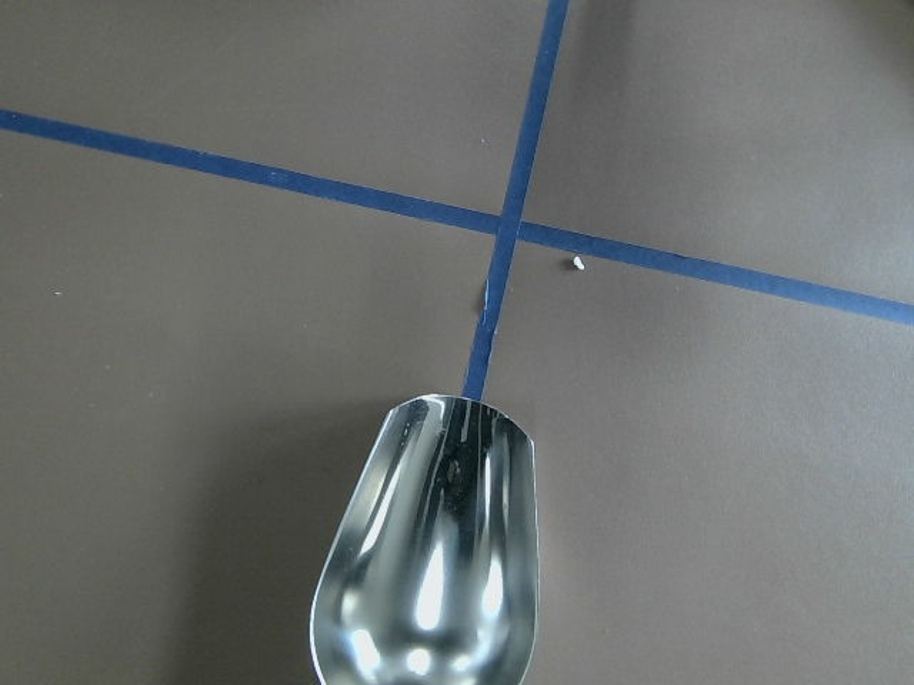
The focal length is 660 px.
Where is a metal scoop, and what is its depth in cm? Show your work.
Location: (430, 578)
Opposite edges: (334, 540), (536, 540)
Apparent size = 536 - 334 = 202 px
Actual size: about 9.3 cm
Depth = focal length * actual size / apparent size = 660 * 9.3 / 202 = 30.4 cm
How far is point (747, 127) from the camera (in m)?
0.34
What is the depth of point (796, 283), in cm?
33.7
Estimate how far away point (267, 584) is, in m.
0.32
